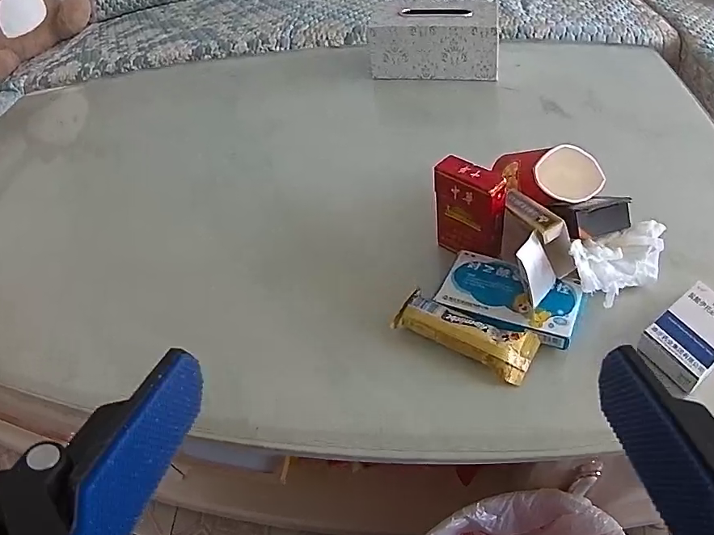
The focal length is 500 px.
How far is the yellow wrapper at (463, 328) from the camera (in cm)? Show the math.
Physical size ~ 10.8 cm
Opposite edges: (406, 299), (530, 363)
Size in the image = sqrt((530 - 406)**2 + (363 - 299)**2) = 140 px
Distance from the camera = focal length * physical size / size in the image = 500 * 10.8 / 140 = 38.6 cm
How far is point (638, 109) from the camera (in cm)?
62.7
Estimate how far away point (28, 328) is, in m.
0.41
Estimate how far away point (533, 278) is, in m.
0.35
